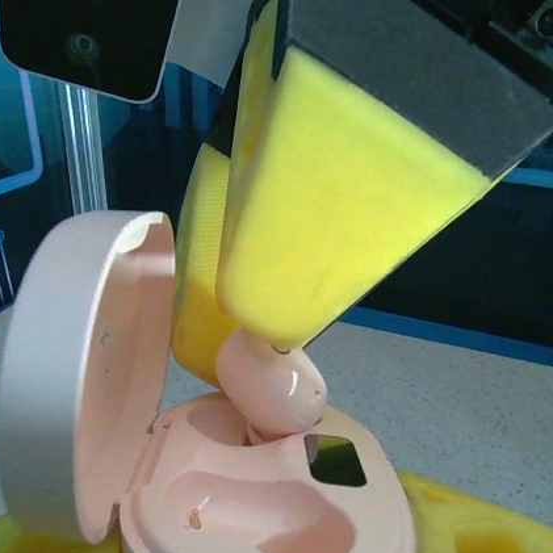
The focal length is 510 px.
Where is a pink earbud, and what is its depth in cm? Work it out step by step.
Position in the image: (273, 389)
Opposite edges: (233, 333), (308, 428)
Apparent size = sqrt((308 - 233)^2 + (428 - 333)^2) = 121 px
True size: about 2.0 cm
Distance from the camera = focal length * true size / apparent size = 510 * 2.0 / 121 = 8.4 cm
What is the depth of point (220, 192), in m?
0.11
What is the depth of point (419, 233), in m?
0.07
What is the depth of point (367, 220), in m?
0.07
